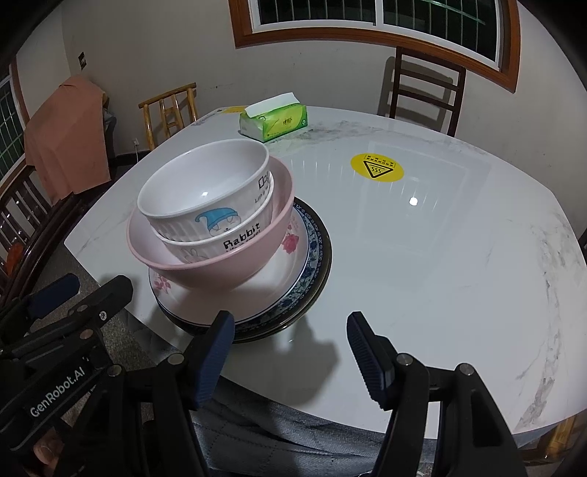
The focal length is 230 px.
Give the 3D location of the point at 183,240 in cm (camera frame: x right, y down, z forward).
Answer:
(-7.4, -0.9, 14.5)

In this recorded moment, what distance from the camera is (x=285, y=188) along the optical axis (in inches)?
7.08

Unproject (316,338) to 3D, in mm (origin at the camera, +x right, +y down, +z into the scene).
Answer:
(24, 78, 197)

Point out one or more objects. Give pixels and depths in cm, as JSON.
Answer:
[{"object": "dark chair", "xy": [422, 92], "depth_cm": 76.5}, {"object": "yellow warning sticker", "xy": [377, 168], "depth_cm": 35.6}]

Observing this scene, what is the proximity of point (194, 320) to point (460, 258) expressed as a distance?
0.313 meters

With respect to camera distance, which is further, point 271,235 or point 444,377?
point 271,235

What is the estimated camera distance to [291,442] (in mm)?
159

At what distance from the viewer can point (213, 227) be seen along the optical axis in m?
0.142

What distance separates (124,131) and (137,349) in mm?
2062

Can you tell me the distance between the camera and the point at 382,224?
0.899 ft

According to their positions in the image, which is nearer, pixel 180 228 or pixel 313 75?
pixel 180 228

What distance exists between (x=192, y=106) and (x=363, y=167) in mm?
1276

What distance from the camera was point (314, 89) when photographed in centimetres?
96.6

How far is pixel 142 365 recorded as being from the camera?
707 millimetres

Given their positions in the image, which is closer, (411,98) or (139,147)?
(411,98)

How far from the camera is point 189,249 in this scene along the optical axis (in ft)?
0.495

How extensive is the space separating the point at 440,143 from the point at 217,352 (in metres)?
0.638

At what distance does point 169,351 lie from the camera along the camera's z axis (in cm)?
23.3
